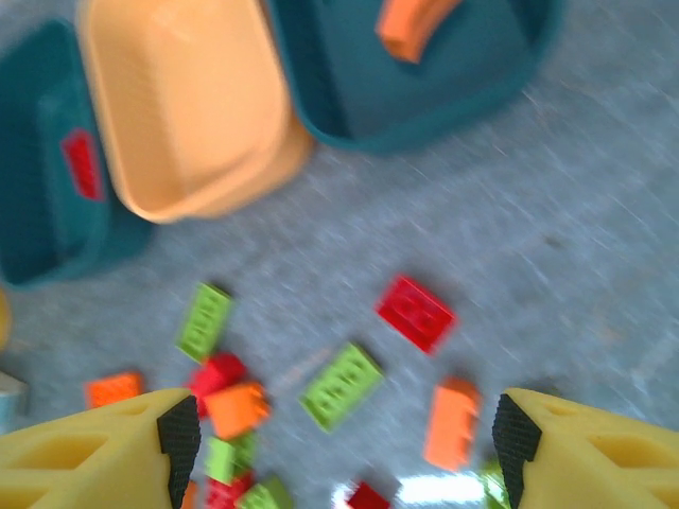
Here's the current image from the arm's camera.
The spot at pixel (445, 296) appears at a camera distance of 289 millimeters.
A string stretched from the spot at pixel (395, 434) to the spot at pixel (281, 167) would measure 212 millimeters.
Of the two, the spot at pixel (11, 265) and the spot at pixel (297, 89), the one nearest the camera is the spot at pixel (297, 89).
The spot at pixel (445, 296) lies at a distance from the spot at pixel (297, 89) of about 171 millimeters.
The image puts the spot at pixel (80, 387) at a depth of 433 millimeters.
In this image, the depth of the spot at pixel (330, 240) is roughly 326 millimeters.
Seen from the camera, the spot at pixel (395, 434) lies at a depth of 297 millimeters.
